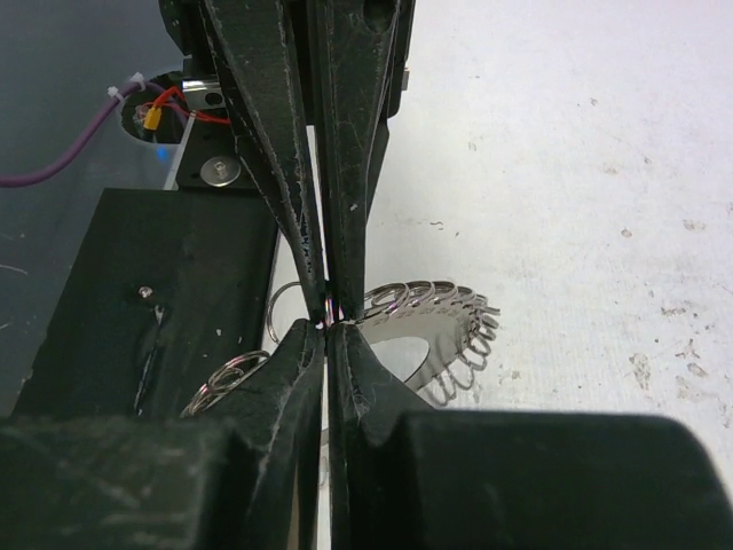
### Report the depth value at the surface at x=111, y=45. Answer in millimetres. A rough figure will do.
455 mm

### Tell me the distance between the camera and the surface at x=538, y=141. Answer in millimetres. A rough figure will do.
401 mm

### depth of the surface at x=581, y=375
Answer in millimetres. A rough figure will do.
298 mm

